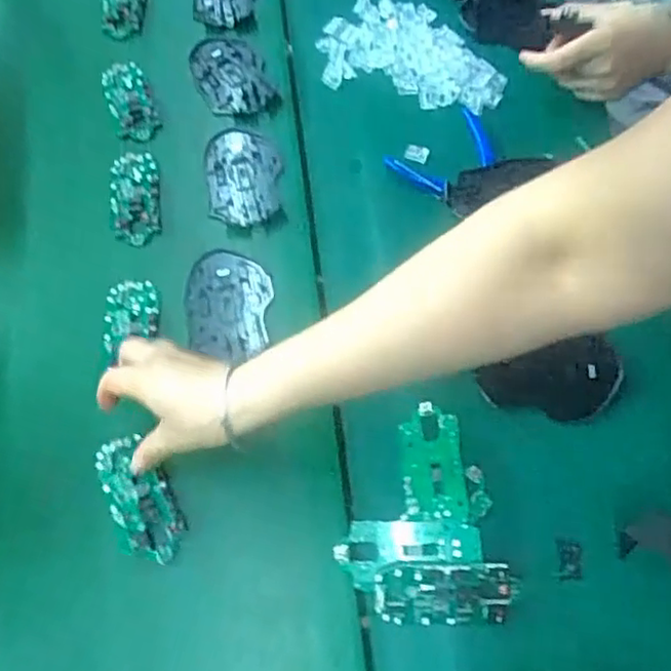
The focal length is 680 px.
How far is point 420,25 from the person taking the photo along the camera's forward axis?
70.3 centimetres

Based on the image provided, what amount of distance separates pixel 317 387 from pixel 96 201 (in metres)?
0.344

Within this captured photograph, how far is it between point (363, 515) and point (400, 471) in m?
0.043

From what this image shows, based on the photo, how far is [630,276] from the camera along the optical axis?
0.308 metres

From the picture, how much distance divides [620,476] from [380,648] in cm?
21.9

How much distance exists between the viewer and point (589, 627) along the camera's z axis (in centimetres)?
47.0

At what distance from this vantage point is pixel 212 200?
62.9 cm

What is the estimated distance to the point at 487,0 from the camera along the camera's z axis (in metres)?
0.731

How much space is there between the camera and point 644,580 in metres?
0.476

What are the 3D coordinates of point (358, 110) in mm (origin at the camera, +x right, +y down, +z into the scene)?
(23, -221, 663)

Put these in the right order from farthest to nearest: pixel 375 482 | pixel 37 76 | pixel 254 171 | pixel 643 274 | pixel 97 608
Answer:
pixel 37 76 > pixel 254 171 > pixel 97 608 > pixel 375 482 > pixel 643 274

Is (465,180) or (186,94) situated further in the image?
(186,94)

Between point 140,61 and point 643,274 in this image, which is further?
point 140,61

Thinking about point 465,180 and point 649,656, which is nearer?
point 649,656

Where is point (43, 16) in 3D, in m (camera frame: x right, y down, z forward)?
(-0.326, -0.356, 0.756)

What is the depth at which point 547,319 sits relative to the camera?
1.176 feet

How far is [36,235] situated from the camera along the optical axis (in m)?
0.623

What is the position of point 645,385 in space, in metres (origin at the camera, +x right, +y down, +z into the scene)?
(0.243, 0.039, 0.530)

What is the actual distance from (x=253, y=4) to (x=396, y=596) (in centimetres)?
61.8

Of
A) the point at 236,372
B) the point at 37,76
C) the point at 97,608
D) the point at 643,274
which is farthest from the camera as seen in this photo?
the point at 37,76

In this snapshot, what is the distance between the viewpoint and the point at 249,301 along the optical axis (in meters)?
0.576

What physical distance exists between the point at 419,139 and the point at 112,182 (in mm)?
295

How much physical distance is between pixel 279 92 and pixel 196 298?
0.243 meters
